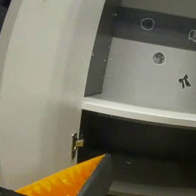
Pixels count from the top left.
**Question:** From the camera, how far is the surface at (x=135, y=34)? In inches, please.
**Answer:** 25.4 inches, roughly.

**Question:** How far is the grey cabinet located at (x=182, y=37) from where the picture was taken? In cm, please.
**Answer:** Its depth is about 61.1 centimeters.

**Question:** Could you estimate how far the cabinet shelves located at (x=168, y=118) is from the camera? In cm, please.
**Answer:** Somewhere near 39.0 centimeters.

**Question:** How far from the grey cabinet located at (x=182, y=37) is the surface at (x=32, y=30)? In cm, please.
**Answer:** 54.1 centimeters or so.

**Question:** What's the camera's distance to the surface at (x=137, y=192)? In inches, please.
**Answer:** It's roughly 17.4 inches from the lens.

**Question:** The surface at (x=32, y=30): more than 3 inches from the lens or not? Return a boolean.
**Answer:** true

